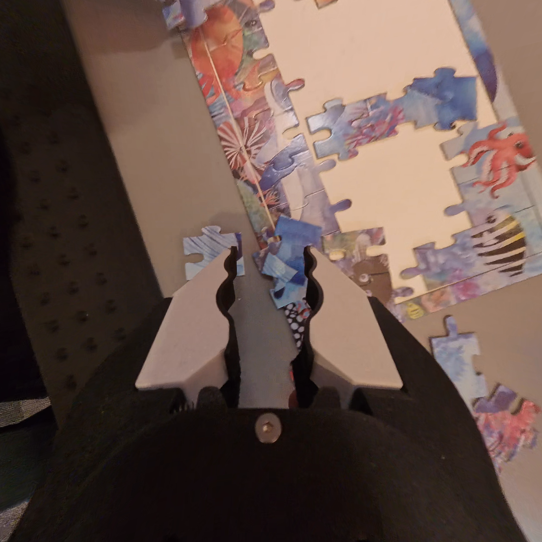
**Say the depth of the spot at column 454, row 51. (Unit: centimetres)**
17.5 cm

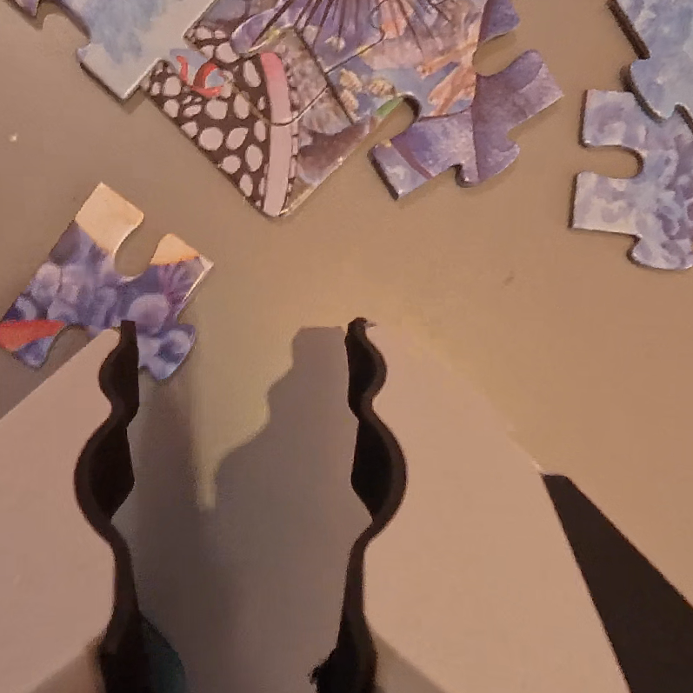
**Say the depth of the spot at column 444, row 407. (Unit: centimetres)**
10.9 cm

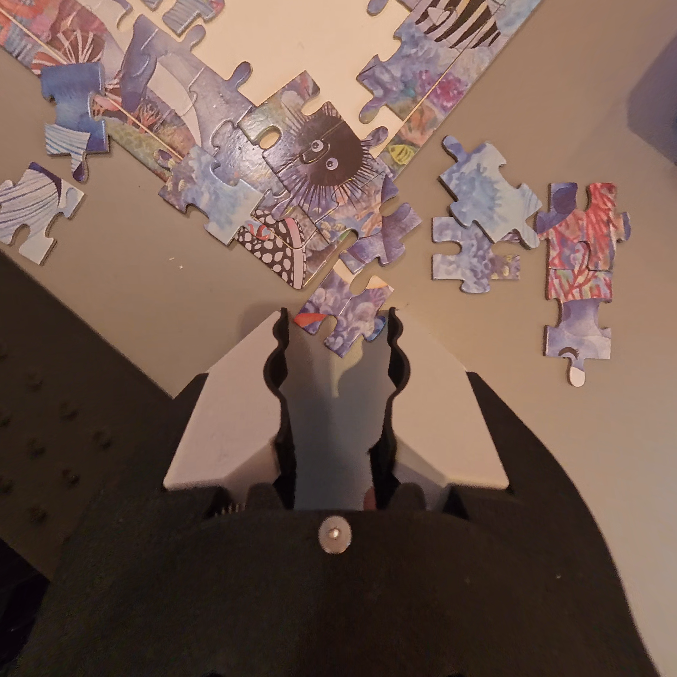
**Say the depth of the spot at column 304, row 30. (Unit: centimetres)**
15.6 cm

